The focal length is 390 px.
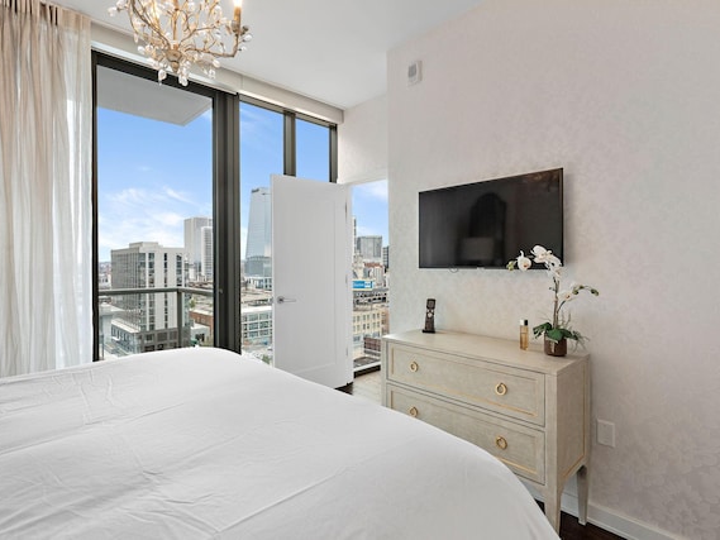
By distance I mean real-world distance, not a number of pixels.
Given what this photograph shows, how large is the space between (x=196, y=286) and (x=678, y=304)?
3.25 m

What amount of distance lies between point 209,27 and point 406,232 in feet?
6.02

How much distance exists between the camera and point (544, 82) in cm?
216

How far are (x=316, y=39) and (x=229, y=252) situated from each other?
178cm

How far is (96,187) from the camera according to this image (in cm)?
259

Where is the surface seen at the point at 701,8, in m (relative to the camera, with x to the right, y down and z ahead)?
(1.44, -1.11, 1.71)

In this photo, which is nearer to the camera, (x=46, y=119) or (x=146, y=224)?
(x=46, y=119)

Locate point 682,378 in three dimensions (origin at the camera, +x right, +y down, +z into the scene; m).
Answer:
(1.39, 0.47, 1.74)

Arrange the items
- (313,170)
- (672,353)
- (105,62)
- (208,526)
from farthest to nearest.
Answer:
(313,170) > (105,62) > (672,353) > (208,526)

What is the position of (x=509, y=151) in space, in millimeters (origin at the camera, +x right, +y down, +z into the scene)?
(869, -695, 2311)

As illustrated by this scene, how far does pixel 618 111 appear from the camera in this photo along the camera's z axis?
1.91m

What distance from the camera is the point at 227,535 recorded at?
2.36ft

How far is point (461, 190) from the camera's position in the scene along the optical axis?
2470 millimetres

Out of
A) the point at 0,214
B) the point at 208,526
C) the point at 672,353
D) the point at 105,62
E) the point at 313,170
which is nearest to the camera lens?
the point at 208,526

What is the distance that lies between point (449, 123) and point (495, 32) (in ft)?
1.83

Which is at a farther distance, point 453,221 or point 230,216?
point 230,216

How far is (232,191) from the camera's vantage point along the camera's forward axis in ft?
10.9

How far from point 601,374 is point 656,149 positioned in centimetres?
108

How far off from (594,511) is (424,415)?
2.98 ft

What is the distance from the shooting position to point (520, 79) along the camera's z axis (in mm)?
2260

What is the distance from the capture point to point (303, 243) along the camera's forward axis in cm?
363

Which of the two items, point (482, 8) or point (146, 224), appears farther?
point (146, 224)

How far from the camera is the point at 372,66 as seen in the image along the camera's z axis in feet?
10.4
